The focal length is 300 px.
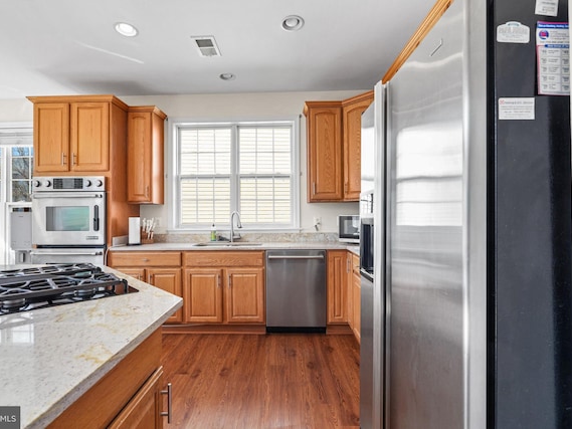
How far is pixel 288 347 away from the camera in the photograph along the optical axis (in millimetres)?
2718

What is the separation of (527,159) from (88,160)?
345 centimetres

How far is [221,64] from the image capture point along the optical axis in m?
2.98

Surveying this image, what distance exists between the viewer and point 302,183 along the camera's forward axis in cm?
371

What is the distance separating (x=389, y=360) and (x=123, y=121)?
3375 mm

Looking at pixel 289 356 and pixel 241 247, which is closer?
pixel 289 356

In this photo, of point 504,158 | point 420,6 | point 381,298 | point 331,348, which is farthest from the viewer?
point 331,348

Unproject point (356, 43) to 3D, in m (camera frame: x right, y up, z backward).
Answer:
(0.61, 1.50, -2.70)

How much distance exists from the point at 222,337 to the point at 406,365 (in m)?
2.24

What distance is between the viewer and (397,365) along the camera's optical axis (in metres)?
1.17

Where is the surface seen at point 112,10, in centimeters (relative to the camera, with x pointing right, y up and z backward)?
(-128, 150, -217)

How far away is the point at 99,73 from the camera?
3081 mm

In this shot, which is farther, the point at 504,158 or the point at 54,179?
the point at 54,179

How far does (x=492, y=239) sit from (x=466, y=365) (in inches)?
12.3

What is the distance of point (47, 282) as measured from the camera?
3.36ft

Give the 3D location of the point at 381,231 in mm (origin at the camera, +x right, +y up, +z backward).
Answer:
(396, -72, -1285)

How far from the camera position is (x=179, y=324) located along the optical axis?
2998 millimetres

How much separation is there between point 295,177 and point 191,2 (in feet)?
6.80

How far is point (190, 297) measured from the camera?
2974 mm

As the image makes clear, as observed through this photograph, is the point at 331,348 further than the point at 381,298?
Yes

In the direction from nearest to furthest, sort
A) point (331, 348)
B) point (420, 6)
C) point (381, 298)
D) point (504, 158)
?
point (504, 158) → point (381, 298) → point (420, 6) → point (331, 348)

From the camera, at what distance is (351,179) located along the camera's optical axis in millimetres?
3245

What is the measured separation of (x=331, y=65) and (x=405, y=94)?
2248mm
